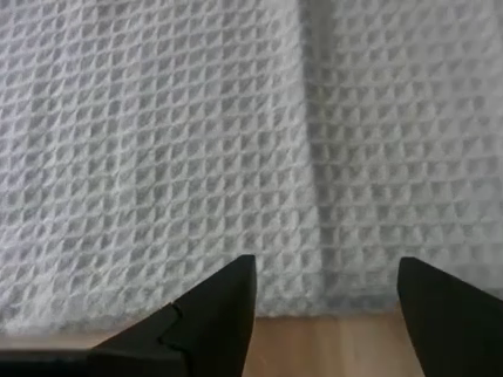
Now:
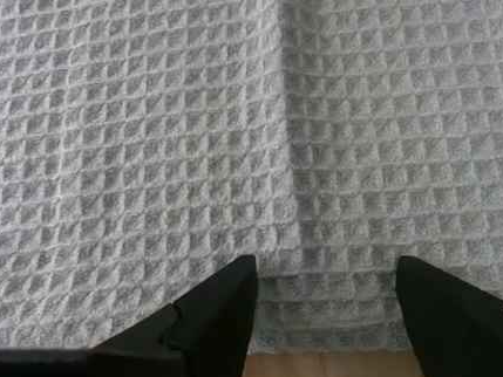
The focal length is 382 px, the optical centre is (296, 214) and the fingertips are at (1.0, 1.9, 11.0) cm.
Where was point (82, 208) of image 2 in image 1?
[137, 199]
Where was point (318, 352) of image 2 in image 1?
[333, 315]
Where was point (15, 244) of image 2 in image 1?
[83, 228]
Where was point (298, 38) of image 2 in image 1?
[316, 55]
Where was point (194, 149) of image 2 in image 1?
[229, 147]
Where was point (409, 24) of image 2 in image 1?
[411, 42]
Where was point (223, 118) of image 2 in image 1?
[253, 122]
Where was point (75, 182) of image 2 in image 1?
[131, 177]
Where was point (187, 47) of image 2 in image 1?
[222, 62]
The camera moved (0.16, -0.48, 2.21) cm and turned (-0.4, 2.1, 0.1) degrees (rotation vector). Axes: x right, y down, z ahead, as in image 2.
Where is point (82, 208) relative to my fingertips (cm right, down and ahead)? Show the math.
In image 1: (137, 199)
Lens distortion: small
Without the rotation = (137, 199) rotated by (0.4, -2.1, -0.1) degrees = (120, 196)
Shift in x = 120 - 82 = 38 px
Pixels from centre = 120 - 296 = -176 px
Depth = (focal length * move right - pixels from centre * move ahead) / shift = (382 * 0.16 - (-176) * 2.21) / 38 = (61.12 - (-388.96)) / 38 = 450.08 / 38 = 11.8 cm
Right of the camera = (x - centre x) * depth / focal length = (82 - 296) * 11.8 / 382 = -6.6 cm
Down from the camera = (y - centre y) * depth / focal length = (208 - 214) * 11.8 / 382 = -0.2 cm
Offset = (right, down, depth) - fingertips = (-6.6, -0.2, 11.8) - (1.0, 1.9, 11.0) = (-7.6, -2.1, 0.8) cm
Would the fingertips close on that exact spot? no
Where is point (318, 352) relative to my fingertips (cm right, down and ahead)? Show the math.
In image 1: (333, 315)
Lens distortion: small
Without the rotation = (333, 315) rotated by (0.4, -2.1, -0.1) degrees = (319, 312)
Shift in y = 312 - 352 = -40 px
Pixels from centre = 312 - 214 = 98 px
Depth = (focal length * move down - pixels from centre * move ahead) / shift = (382 * (-0.48) - 98 * 2.21) / (-40) = (-183.36 - 216.58) / (-40) = -399.94 / (-40) = 10.0 cm
Right of the camera = (x - centre x) * depth / focal length = (318 - 296) * 10.0 / 382 = 0.6 cm
Down from the camera = (y - centre y) * depth / focal length = (352 - 214) * 10.0 / 382 = 3.6 cm
Offset = (right, down, depth) - fingertips = (0.6, 3.6, 10.0) - (1.0, 1.9, 11.0) = (-0.4, 1.7, -1.0) cm
Would the fingertips close on that exact spot? maybe
